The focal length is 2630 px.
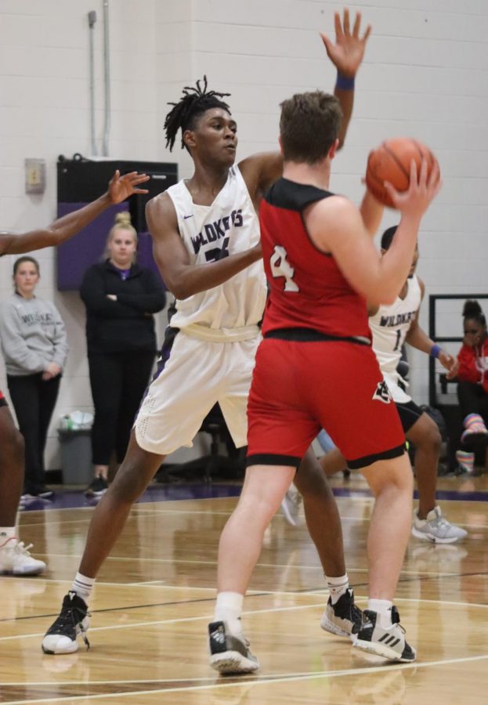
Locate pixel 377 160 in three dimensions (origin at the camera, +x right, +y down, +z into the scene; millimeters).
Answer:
(406, -581, 7965)

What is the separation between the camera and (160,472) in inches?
884

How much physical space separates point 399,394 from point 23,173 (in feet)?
28.3

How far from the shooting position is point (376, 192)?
805cm

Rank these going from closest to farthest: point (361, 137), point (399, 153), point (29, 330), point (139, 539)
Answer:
point (399, 153)
point (139, 539)
point (29, 330)
point (361, 137)

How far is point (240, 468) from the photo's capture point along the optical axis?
73.8ft

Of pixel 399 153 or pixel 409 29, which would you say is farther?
pixel 409 29

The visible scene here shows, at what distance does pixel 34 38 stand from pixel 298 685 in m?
15.5

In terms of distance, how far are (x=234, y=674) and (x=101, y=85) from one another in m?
15.6

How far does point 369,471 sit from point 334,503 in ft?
3.36

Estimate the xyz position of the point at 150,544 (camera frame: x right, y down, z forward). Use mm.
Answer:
(-531, 1086, 14844)

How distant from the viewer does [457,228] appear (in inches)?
1019

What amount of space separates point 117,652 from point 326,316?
5.39ft

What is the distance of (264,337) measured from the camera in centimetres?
829

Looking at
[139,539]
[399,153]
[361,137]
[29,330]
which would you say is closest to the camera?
[399,153]

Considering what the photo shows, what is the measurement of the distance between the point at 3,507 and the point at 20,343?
7659 mm

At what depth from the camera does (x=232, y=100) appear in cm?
2364

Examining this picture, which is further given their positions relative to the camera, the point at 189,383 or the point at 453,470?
the point at 453,470

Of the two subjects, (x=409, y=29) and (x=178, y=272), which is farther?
(x=409, y=29)

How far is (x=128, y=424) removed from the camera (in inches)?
837

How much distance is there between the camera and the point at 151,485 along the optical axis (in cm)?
2214

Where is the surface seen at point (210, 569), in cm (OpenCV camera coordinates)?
(-17, 107, 1290)

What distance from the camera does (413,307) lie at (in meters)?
14.5
